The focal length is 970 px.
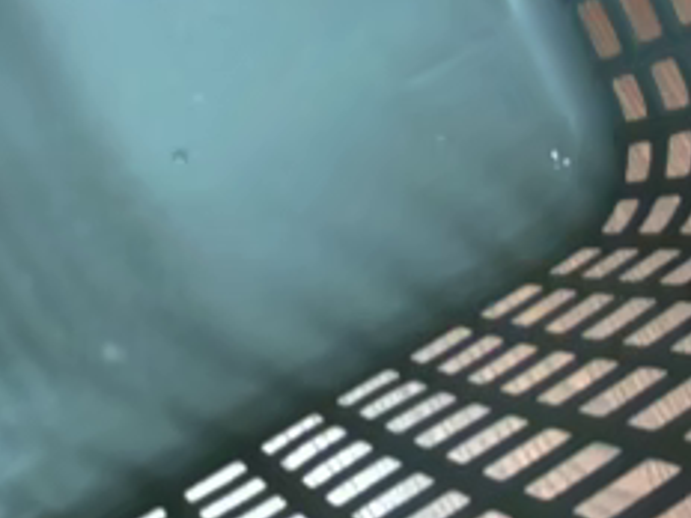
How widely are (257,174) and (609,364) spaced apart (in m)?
0.158

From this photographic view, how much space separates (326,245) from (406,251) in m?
0.036

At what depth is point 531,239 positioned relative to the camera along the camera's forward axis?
17.27 inches

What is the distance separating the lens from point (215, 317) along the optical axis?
393mm

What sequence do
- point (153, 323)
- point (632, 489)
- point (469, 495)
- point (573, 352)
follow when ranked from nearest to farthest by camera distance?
point (632, 489) → point (469, 495) → point (573, 352) → point (153, 323)

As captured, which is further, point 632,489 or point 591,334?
point 591,334

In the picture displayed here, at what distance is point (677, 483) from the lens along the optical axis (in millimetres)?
243

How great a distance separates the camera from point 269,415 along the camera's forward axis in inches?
15.68

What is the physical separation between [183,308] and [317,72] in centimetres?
11.1

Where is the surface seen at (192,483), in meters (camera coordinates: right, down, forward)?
(-0.062, 0.090, 0.379)

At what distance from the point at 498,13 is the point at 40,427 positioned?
260mm

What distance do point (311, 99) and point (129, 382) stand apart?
138 mm

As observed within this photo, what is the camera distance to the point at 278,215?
403 millimetres

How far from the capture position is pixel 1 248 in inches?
14.40

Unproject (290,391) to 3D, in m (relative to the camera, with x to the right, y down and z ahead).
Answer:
(-0.024, 0.055, 0.402)

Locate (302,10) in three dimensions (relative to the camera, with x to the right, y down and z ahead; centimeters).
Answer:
(-1.9, -10.0, 40.9)

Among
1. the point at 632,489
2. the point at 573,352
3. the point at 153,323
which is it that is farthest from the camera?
the point at 153,323

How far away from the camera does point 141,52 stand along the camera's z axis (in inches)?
15.21

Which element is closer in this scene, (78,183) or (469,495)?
(469,495)

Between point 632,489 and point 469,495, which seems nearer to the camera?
point 632,489

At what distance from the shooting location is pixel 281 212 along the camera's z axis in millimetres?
404

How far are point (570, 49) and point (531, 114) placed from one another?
3.1cm

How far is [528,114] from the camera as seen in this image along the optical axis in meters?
0.441
